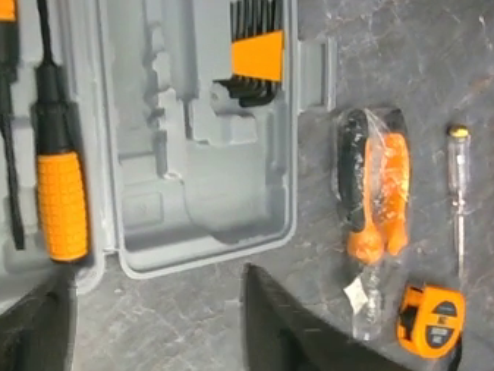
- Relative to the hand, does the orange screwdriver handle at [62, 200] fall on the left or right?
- left
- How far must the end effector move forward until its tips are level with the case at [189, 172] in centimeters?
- 15.0 cm
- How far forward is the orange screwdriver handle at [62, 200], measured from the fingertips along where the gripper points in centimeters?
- 10.2 cm
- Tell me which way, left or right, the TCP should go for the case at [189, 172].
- right
